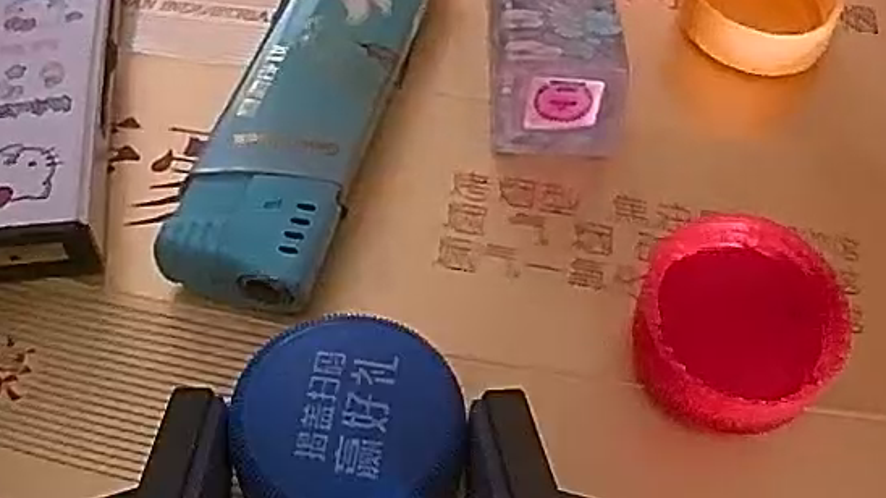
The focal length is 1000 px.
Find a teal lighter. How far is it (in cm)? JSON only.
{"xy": [253, 230], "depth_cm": 13.7}
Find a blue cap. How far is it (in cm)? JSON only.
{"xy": [351, 413], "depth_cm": 11.8}
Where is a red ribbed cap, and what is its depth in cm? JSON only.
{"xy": [738, 311], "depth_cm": 12.9}
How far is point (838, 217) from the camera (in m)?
0.15
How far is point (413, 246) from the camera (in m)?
0.15
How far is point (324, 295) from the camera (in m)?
0.14
